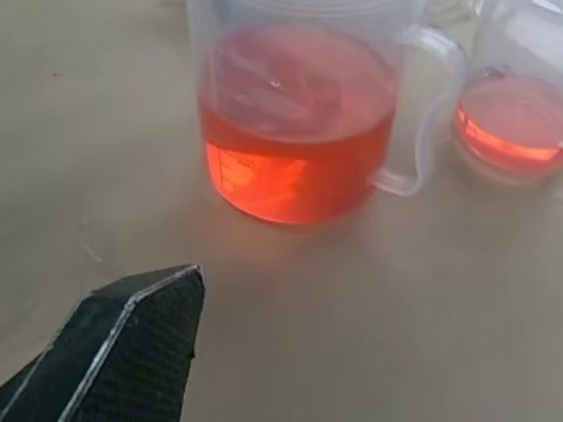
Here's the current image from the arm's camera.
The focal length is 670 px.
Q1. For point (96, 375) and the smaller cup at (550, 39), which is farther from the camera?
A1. the smaller cup at (550, 39)

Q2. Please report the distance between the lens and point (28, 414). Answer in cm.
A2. 6.4 centimetres

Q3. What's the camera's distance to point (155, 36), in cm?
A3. 38.2 centimetres

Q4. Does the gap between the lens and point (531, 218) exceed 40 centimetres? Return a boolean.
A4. false

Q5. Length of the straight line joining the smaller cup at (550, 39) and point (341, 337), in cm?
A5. 15.8 centimetres

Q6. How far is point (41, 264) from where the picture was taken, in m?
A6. 0.275 metres

